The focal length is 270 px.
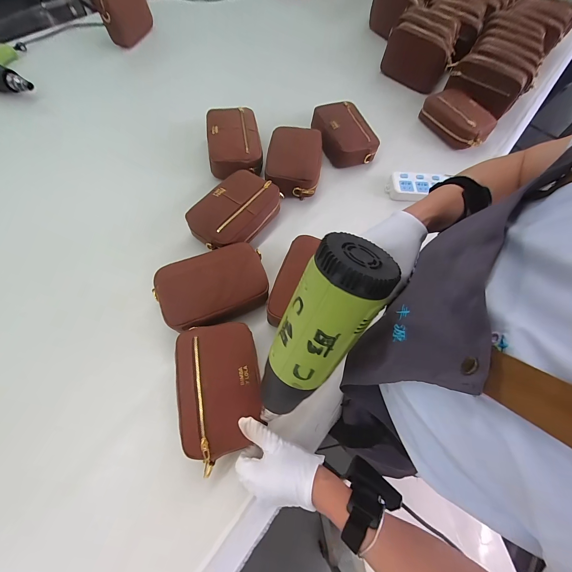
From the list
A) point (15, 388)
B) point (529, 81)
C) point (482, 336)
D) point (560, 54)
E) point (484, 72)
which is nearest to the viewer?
point (482, 336)

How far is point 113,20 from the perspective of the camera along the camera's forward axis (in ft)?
2.484

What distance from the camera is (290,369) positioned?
0.264 m

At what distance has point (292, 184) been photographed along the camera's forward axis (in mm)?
602

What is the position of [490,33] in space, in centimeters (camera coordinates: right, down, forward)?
(57.9, -71.6, 76.0)

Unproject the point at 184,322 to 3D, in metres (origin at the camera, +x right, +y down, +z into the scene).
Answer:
(-0.172, 0.061, 0.453)

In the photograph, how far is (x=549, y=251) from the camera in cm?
17.5

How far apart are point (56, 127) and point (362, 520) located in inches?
44.93

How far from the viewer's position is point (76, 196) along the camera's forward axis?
0.883m

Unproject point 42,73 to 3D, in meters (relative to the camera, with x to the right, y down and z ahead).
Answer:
(-0.742, -0.649, 0.818)

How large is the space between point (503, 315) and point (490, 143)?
103.5 centimetres

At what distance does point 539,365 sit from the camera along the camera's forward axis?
15.4 centimetres

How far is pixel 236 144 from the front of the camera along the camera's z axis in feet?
2.000

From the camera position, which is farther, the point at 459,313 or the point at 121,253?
the point at 121,253

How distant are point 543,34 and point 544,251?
1241 mm

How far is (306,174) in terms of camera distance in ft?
1.949

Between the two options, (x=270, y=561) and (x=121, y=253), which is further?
(x=270, y=561)

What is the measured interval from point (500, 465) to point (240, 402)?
0.311m

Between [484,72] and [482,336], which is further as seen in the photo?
[484,72]

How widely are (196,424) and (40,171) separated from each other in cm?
91.7

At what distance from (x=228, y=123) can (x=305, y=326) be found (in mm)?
578

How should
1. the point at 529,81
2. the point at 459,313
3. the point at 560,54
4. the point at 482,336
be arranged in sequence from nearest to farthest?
the point at 482,336 → the point at 459,313 → the point at 529,81 → the point at 560,54

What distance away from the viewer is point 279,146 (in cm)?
60.9
